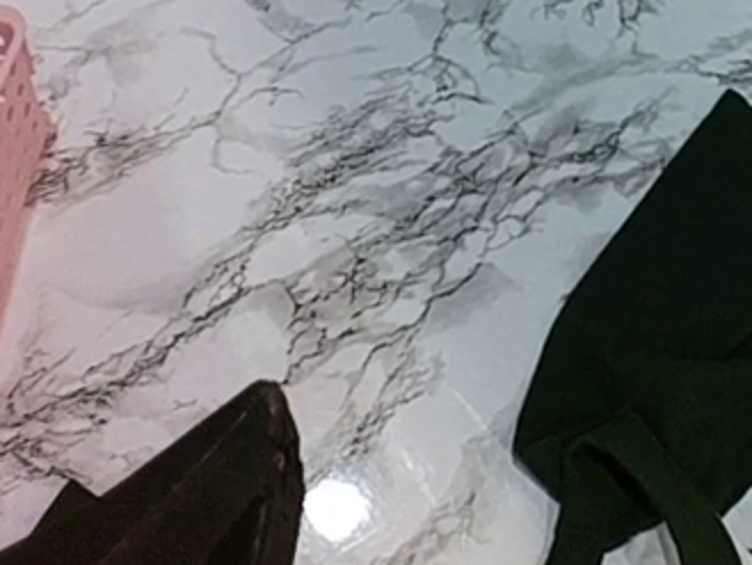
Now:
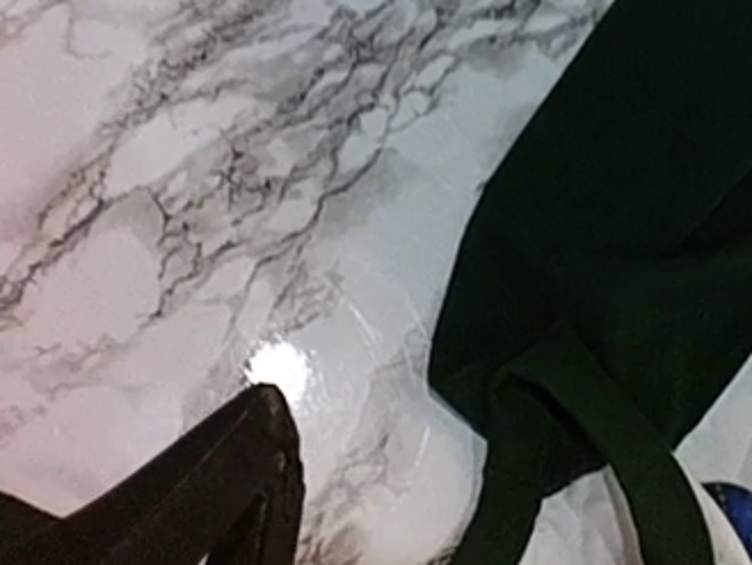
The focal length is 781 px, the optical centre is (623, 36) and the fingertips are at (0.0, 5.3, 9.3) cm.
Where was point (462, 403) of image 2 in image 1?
[542, 467]
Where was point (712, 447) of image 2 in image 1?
out of view
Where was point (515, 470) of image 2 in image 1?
[583, 525]
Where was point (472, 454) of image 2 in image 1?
[546, 514]
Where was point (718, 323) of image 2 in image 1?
out of view
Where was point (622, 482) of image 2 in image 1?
[674, 534]
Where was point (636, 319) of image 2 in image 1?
[691, 407]
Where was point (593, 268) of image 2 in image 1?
[655, 365]
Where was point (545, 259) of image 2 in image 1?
[615, 356]
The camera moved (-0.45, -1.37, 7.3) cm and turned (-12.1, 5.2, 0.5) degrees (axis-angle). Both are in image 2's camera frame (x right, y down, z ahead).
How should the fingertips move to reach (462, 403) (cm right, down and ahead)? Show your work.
In image 1: (542, 467)
Lens distortion: too large to triangulate
Depth ≈ 27.1 cm
Right of the camera ≈ -6.1 cm
Down from the camera ≈ 14.0 cm
Offset = (right, down, depth) − fingertips = (-6.1, 14.0, 27.1) − (0.0, 5.3, 9.3) = (-6.1, 8.7, 17.8) cm
Between the fingers? no
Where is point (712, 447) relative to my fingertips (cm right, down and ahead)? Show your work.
In image 1: out of view, so can't triangulate
Depth ≈ 29.2 cm
Right of the camera ≈ 3.7 cm
Down from the camera ≈ 17.0 cm
Offset = (right, down, depth) − fingertips = (3.7, 17.0, 29.2) − (0.0, 5.3, 9.3) = (3.7, 11.7, 19.9) cm
Between the fingers? no
